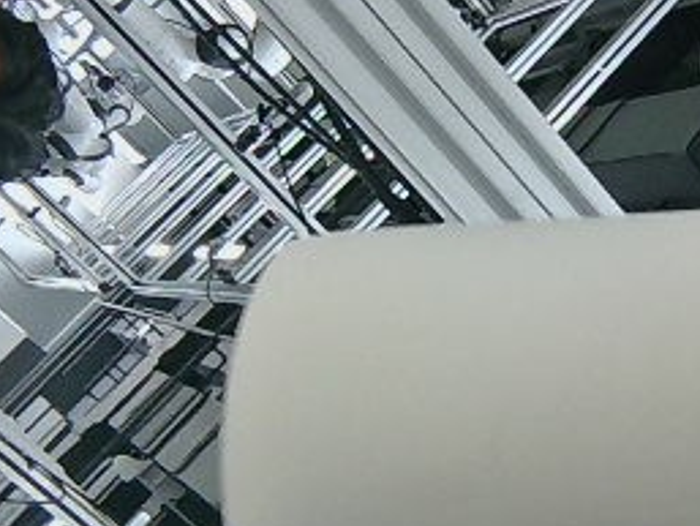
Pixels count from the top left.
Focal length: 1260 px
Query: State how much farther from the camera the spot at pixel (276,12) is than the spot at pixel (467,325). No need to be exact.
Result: 40 cm
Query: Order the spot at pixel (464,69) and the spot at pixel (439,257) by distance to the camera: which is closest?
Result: the spot at pixel (439,257)
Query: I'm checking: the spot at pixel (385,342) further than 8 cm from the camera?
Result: yes
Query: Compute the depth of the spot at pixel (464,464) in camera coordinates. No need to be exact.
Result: 13 cm
